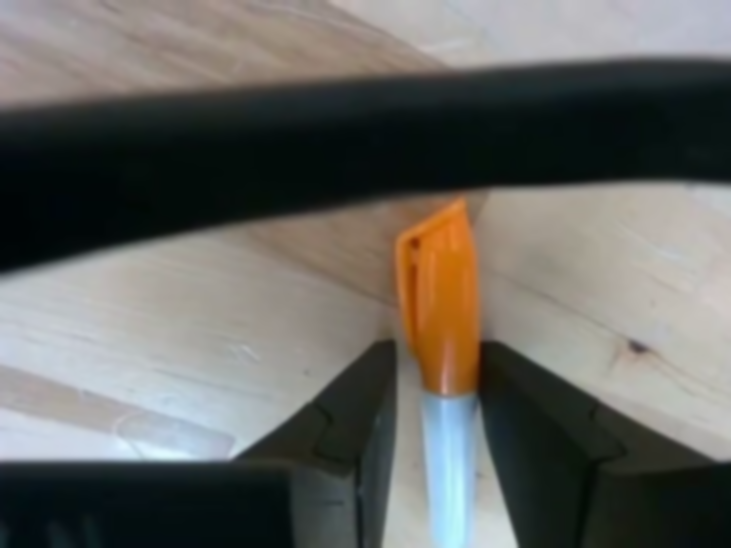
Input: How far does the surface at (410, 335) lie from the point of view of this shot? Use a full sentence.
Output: Seen from the camera, the surface at (410, 335) lies at a depth of 9.1 centimetres.
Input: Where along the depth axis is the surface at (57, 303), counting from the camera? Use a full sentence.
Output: The camera sees the surface at (57, 303) at a depth of 8.6 centimetres.
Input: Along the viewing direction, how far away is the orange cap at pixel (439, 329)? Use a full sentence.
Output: The image puts the orange cap at pixel (439, 329) at a depth of 8.8 centimetres.
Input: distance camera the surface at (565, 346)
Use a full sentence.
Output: Looking through the camera, the surface at (565, 346) is about 9.1 centimetres away.
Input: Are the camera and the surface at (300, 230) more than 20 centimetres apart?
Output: no
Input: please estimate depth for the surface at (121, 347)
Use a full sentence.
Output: The z-distance from the camera to the surface at (121, 347) is 8.8 centimetres.
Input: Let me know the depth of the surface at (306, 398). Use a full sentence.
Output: Looking through the camera, the surface at (306, 398) is about 9.5 centimetres away.
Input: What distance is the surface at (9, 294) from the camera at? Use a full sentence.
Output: The camera sees the surface at (9, 294) at a depth of 8.7 centimetres.
